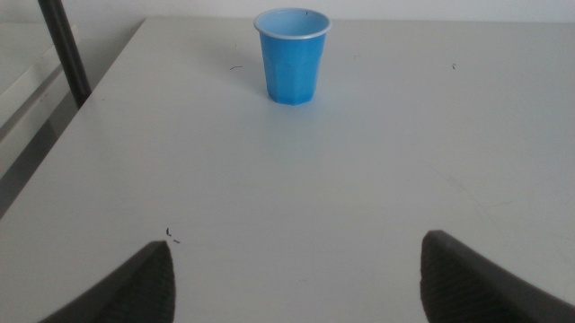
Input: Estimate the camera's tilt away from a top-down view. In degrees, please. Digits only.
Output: 52
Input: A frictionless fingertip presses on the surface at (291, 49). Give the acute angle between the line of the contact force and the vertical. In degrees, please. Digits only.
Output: 73
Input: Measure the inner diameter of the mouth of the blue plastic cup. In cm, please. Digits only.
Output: 6.3
